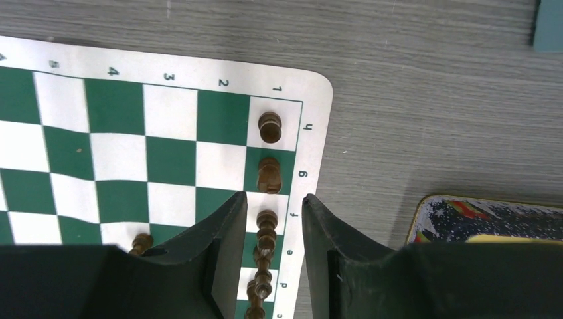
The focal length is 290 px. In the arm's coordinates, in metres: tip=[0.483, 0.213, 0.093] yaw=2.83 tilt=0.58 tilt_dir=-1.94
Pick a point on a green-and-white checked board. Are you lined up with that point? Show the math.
Green-and-white checked board: pixel (133, 146)
Spot straight below the gripper: (270, 168)
Gap right in the image ≈ -0.101 m
Gap up in the image ≈ 0.011 m
Image right, in the arm's axes = (cos(yaw), sin(yaw)) = (cos(2.83), sin(2.83)) = (-0.952, 0.307)
Image up, in the arm's axes = (-sin(yaw), cos(yaw)) = (-0.307, -0.952)
Move = gap right × image right + gap up × image up = -0.101 × (-0.952, 0.307) + 0.011 × (-0.307, -0.952) = (0.093, -0.041) m
New position = tip + move = (0.483, 0.213) + (0.093, -0.041) = (0.576, 0.172) m
Length of the move = √(0.093² + (-0.041)²) = 0.102 m
Lined up (within 0.02 m)? 0.102 ≥ 0.02, so no
